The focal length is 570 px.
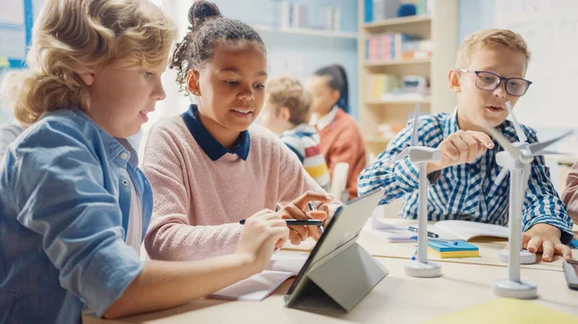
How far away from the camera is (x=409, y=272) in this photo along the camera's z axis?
1.12 m

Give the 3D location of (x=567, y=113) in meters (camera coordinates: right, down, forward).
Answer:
(1.96, -0.34, 4.01)

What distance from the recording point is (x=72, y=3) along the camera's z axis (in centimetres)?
98

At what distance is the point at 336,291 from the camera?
0.93 meters

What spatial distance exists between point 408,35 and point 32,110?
483 cm

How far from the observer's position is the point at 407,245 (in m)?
1.40

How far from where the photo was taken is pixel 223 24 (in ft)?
4.63

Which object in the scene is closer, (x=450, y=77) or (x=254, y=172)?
(x=254, y=172)

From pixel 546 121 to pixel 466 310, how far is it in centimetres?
362

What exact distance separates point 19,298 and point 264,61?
0.76 m

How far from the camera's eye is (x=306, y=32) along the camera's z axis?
5.26 m

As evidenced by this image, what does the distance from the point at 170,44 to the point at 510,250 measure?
73 cm

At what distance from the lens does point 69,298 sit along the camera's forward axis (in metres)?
0.95

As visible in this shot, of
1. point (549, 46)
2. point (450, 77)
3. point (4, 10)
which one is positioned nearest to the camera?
point (450, 77)

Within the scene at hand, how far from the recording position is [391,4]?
17.7 feet

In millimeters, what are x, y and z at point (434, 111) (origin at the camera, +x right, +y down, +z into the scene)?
(1280, -448, 5000)

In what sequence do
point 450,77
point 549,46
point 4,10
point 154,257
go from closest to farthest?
1. point 154,257
2. point 450,77
3. point 4,10
4. point 549,46

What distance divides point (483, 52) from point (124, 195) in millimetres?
1140

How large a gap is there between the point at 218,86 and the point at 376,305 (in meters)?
0.67

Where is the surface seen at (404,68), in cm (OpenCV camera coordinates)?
(113, -92, 559)

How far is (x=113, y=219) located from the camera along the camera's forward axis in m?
0.88

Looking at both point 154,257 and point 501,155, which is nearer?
point 501,155

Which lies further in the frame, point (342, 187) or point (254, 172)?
point (342, 187)
